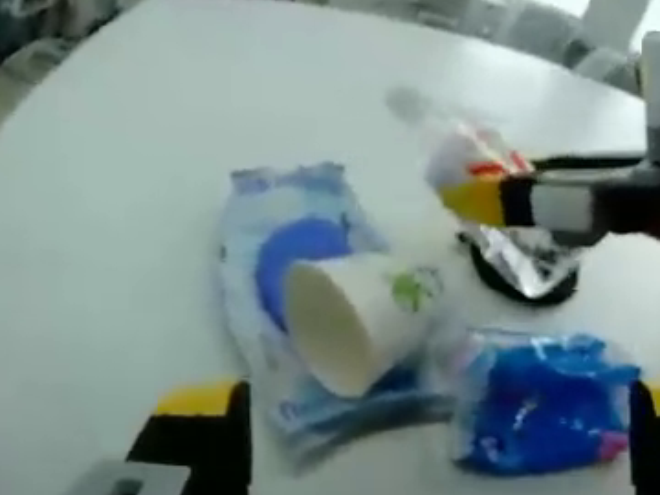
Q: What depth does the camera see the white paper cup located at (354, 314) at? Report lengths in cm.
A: About 16.6 centimeters.
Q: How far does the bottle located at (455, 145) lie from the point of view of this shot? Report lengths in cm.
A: About 21.9 centimeters.
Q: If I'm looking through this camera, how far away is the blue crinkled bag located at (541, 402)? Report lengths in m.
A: About 0.205 meters.
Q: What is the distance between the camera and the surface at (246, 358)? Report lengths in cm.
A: About 21.5 centimeters.
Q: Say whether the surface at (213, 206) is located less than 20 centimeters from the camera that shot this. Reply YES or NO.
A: NO.
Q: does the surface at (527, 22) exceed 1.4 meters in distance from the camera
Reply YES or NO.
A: YES.
